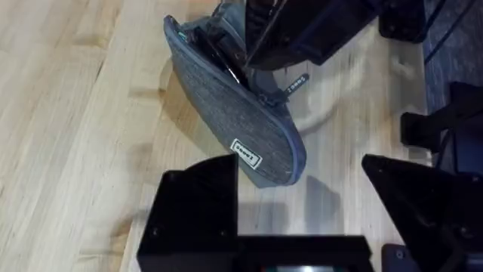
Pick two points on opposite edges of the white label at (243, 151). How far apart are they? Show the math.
Physical size ≈ 3.8 cm
Edge pixels: (233, 142), (259, 165)
Apparent size = sqrt((259 - 233)^2 + (165 - 142)^2) = 35 px
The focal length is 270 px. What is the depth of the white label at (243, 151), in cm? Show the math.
Distance = focal length * physical size / apparent size = 270 * 3.8 / 35 = 29.3 cm
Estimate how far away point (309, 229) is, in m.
0.32
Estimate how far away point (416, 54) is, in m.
0.42
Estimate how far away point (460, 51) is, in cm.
145.4
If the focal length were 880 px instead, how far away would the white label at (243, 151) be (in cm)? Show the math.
Distance = focal length * physical size / apparent size = 880 * 3.8 / 35 = 95.5 cm
